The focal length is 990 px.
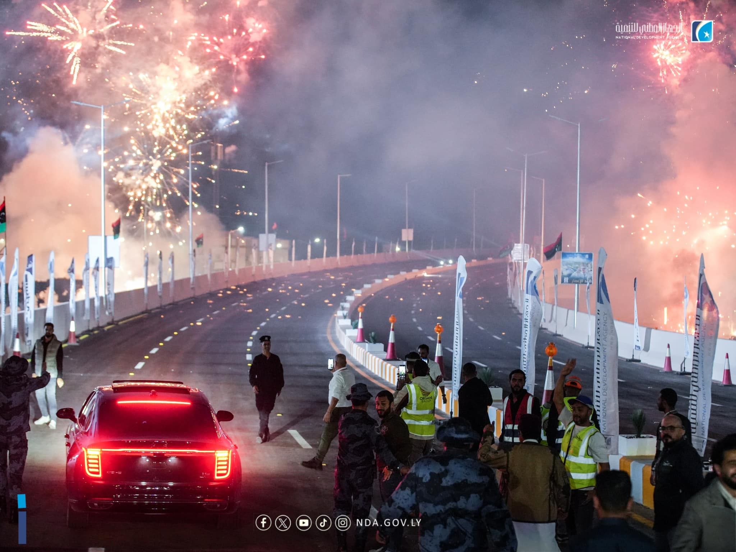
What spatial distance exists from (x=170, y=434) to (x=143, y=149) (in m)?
58.7

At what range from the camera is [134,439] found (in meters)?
9.23

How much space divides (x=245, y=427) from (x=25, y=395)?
24.1 ft

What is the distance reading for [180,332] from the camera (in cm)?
3616

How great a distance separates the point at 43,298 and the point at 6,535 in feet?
229

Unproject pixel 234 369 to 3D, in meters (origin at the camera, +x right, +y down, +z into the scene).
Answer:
(-3.59, 2.53, 26.62)

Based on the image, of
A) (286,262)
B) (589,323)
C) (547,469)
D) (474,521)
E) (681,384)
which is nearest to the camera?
(474,521)

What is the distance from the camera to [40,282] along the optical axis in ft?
250

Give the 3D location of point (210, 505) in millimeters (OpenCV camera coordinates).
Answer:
(-1470, 2142, 9234)

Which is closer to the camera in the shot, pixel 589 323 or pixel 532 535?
pixel 532 535

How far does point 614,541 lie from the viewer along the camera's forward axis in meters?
4.77

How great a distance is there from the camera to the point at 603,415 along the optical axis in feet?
40.3

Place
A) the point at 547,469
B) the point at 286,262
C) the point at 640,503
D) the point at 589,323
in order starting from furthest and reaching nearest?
1. the point at 286,262
2. the point at 589,323
3. the point at 640,503
4. the point at 547,469

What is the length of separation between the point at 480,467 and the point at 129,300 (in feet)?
125

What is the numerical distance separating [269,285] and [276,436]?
46.8 m

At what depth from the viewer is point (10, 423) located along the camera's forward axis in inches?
392

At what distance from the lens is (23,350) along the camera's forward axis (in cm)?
2848

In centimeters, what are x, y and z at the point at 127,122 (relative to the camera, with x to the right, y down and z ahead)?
(-1868, -1190, 7669)

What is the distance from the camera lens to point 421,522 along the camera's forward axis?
567cm

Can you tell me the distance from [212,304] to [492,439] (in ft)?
138

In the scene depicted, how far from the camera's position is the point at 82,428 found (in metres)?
9.90

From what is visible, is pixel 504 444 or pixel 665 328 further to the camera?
pixel 665 328

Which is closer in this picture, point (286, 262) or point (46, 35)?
point (46, 35)
